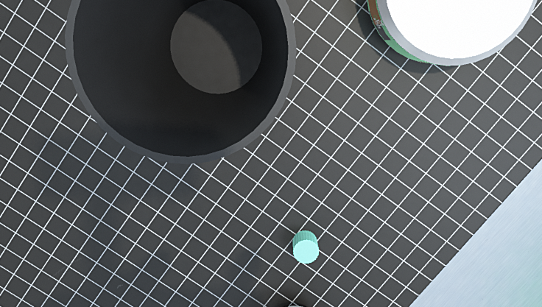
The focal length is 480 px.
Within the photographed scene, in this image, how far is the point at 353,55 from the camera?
0.286 m

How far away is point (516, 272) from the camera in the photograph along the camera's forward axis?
48.46 inches

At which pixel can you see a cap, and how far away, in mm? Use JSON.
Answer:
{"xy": [305, 246], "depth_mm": 299}

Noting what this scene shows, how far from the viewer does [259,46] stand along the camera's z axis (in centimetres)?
28.2

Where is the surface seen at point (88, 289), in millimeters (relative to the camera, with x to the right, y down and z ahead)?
(-125, 93, 324)

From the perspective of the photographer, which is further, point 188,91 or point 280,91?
point 188,91

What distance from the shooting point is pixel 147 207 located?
310 mm

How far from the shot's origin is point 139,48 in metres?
0.238

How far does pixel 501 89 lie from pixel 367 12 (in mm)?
94

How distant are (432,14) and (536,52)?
0.085m

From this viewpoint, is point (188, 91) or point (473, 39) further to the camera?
point (188, 91)

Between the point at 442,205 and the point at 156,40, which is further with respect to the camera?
the point at 442,205

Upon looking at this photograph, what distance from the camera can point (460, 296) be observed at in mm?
1248

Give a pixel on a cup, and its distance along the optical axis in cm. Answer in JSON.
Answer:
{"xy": [181, 62], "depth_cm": 28.4}

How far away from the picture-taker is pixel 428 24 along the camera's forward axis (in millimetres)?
248

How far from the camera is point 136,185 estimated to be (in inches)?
12.07

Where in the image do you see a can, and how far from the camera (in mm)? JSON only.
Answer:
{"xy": [450, 15], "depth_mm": 247}

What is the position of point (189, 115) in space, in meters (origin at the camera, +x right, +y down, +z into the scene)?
(-0.041, -0.019, 0.238)

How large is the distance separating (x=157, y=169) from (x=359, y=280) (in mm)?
153

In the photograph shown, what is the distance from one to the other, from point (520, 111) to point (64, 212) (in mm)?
296
